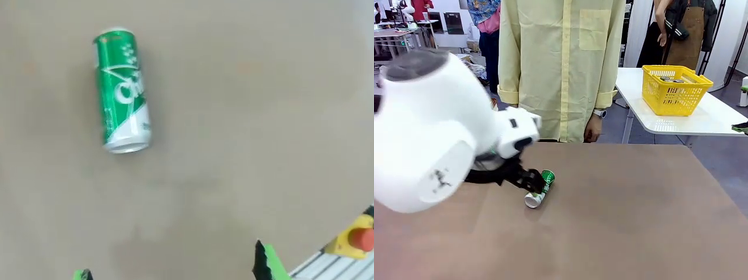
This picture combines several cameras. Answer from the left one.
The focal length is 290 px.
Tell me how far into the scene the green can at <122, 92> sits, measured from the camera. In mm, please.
288 mm or so.
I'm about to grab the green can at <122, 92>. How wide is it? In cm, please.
Looks like 4.8 cm.
